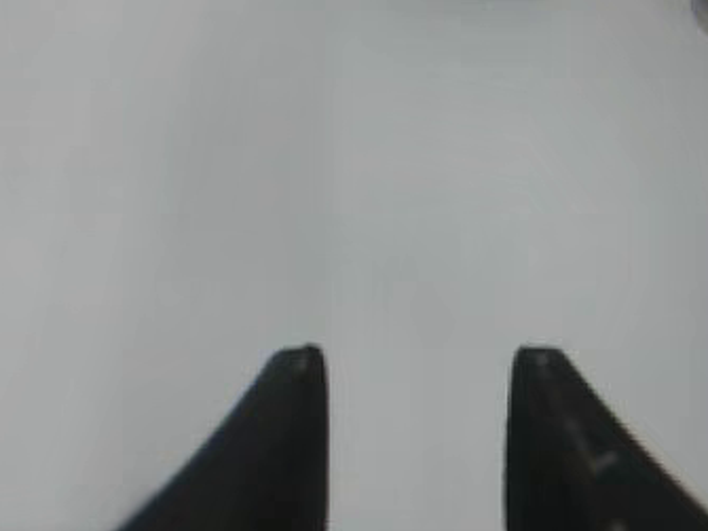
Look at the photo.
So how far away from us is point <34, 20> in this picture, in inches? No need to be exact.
That's 17 in.
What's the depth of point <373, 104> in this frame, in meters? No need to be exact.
Its depth is about 0.40 m.
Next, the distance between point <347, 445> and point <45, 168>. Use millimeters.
Just about 152 mm.
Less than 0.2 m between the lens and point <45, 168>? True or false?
false
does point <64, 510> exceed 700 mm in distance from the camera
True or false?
false
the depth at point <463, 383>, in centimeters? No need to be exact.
The depth is 33 cm.
